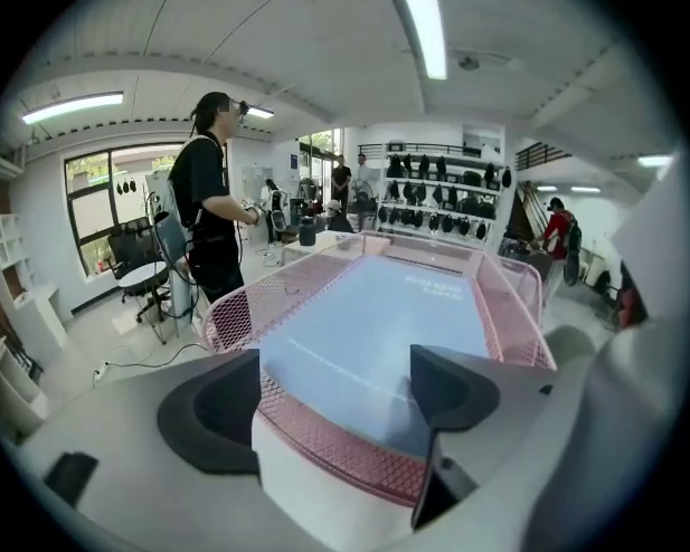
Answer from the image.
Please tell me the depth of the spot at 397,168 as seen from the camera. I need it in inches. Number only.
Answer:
91.8
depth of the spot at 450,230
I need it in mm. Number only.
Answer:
2332
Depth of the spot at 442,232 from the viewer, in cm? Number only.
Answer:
239.9
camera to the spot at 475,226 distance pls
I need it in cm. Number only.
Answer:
217.9
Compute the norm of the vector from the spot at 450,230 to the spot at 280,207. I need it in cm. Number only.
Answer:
327.8
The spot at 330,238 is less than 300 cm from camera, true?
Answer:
Yes.
